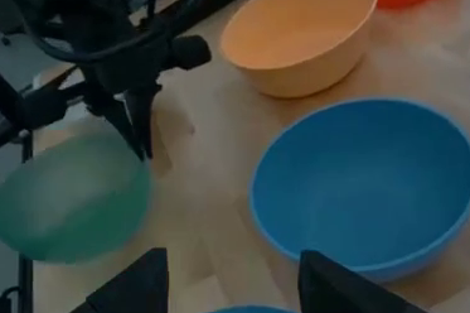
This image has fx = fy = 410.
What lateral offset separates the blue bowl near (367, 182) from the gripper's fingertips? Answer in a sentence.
It's 0.136 m right.

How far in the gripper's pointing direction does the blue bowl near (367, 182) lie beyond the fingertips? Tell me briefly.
0.228 m more.

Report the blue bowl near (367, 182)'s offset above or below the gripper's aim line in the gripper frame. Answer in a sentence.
Move the gripper 0.053 m down.

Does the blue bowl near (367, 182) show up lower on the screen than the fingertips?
No.

